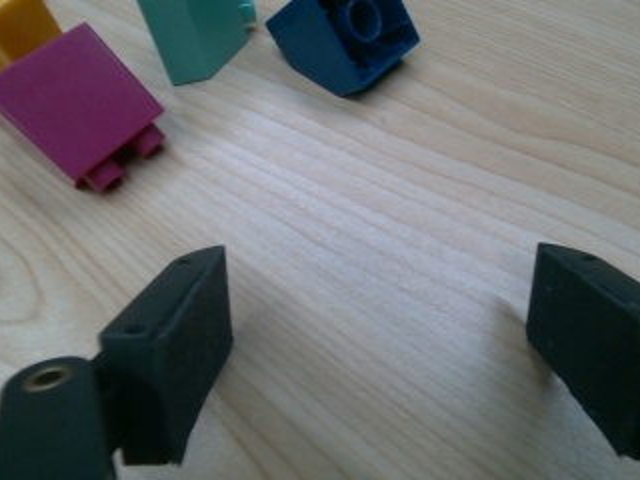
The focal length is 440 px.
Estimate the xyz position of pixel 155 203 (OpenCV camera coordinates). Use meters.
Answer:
(-0.047, -0.010, 0.125)

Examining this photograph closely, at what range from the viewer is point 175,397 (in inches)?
2.51

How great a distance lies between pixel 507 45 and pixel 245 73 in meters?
0.094

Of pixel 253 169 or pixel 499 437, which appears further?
pixel 253 169

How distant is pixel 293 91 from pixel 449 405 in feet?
0.351

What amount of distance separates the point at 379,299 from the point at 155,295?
5.6 centimetres

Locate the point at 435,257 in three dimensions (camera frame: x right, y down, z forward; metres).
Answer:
(0.030, 0.004, 0.113)

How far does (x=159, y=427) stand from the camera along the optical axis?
6.2 cm

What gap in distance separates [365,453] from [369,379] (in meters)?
0.015

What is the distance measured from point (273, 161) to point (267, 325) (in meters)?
0.051

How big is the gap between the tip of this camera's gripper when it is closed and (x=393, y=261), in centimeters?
0.5

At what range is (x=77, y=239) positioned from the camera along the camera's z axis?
0.394 feet

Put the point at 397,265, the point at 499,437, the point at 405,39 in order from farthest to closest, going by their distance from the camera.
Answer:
the point at 405,39, the point at 397,265, the point at 499,437

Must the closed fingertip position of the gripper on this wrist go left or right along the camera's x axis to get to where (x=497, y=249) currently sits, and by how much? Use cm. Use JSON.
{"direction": "right", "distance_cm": 3.3}

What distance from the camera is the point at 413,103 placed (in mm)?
140

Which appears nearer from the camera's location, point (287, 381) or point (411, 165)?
point (287, 381)

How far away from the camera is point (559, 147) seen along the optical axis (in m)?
0.129

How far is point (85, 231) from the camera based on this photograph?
0.122 m

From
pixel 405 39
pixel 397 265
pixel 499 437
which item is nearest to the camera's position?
pixel 499 437

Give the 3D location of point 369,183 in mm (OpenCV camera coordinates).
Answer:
(14, -16, 125)

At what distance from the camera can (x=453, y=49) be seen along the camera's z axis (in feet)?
0.502

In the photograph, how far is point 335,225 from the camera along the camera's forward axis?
0.119m

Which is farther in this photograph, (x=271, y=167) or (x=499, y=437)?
(x=271, y=167)

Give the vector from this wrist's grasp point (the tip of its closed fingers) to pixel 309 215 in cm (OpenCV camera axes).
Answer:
(-1.7, -1.4, 0.9)

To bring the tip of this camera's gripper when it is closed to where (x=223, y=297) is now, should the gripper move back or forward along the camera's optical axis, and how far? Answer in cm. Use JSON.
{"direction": "back", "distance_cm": 2.8}

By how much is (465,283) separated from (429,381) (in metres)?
0.027

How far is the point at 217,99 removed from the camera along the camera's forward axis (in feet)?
0.477
